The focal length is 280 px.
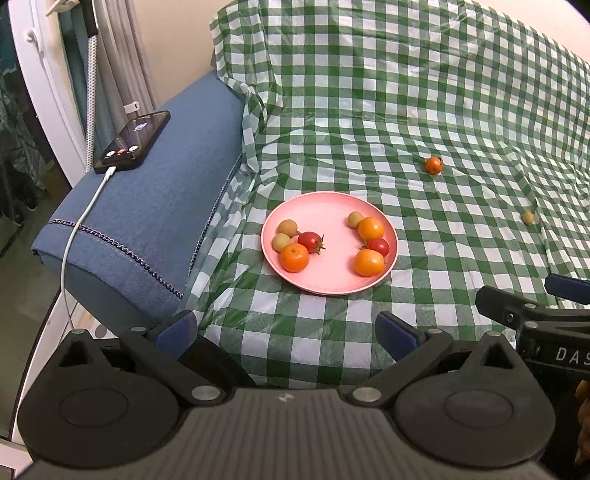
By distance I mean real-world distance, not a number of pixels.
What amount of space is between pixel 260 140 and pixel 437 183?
0.410 metres

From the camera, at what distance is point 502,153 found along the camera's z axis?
0.560 metres

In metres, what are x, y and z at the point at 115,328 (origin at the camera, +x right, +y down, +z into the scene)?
(-0.234, 0.110, 0.306)

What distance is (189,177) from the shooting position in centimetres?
34.4

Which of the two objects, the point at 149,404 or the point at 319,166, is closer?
the point at 149,404

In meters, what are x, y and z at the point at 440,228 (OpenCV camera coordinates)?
(0.258, -0.031, 0.414)

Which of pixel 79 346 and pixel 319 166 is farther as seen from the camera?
pixel 319 166

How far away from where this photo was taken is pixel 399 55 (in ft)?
1.763

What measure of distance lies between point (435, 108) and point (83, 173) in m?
1.235

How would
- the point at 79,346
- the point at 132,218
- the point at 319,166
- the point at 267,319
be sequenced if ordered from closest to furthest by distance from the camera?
1. the point at 79,346
2. the point at 132,218
3. the point at 267,319
4. the point at 319,166

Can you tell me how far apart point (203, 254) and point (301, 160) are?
10.94 inches

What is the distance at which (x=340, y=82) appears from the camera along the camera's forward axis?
593 millimetres

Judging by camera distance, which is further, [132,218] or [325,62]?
[325,62]

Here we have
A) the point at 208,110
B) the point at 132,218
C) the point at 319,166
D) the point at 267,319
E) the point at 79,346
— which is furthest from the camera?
the point at 319,166

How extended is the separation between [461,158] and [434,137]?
0.319 feet

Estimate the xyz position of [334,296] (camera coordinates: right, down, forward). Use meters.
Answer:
(0.058, 0.063, 0.341)

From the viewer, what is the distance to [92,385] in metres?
0.051

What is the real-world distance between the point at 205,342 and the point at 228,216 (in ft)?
0.625

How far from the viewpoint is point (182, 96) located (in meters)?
0.476

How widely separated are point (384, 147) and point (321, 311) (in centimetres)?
41.8

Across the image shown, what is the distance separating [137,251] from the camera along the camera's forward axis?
0.813 feet

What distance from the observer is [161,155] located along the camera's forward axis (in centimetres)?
32.2

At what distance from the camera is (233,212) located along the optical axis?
41.2 centimetres
